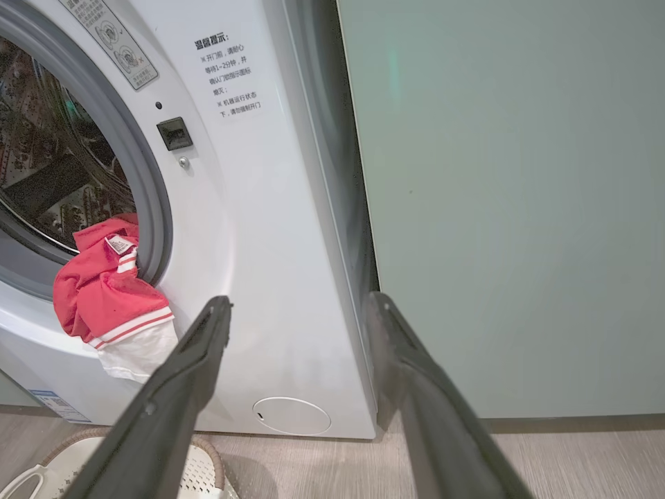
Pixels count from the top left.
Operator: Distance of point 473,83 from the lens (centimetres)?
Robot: 21.3 cm
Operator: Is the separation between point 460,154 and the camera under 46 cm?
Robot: Yes
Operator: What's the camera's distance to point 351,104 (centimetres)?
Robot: 24.8 cm
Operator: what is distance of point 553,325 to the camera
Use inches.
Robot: 13.0 in
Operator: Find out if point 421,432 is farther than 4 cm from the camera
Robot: Yes
